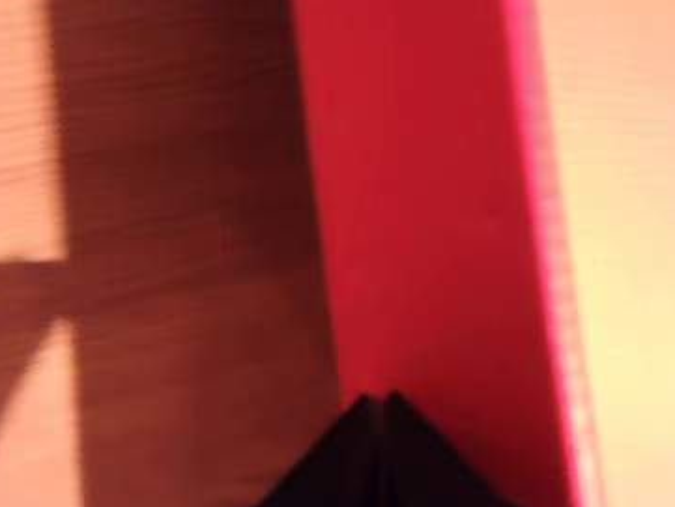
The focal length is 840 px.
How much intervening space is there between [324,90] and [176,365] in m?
0.128

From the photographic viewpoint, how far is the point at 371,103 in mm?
128

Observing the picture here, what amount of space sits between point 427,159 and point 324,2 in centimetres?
3.6

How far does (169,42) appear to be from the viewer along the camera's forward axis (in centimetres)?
25.3

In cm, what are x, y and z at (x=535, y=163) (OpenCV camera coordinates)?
(2.5, -1.1, 10.4)

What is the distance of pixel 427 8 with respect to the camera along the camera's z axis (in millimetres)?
117

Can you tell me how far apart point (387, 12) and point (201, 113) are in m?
0.143

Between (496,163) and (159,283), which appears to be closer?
(496,163)

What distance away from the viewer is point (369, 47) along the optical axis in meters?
0.128

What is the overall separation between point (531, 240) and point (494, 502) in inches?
1.25

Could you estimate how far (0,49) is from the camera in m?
0.213

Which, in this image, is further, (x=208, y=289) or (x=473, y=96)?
(x=208, y=289)

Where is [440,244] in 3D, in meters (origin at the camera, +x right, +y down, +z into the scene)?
(0.014, -0.001, 0.118)

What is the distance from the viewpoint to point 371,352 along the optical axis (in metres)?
0.131

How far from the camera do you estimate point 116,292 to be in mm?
232

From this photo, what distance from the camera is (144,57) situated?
24.6 cm

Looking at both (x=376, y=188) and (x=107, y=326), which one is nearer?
(x=376, y=188)

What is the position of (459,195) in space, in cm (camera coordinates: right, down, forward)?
(1.6, -0.8, 11.4)

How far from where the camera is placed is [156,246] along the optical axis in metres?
0.242

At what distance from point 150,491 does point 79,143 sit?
9.6 centimetres

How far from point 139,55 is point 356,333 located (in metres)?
0.144
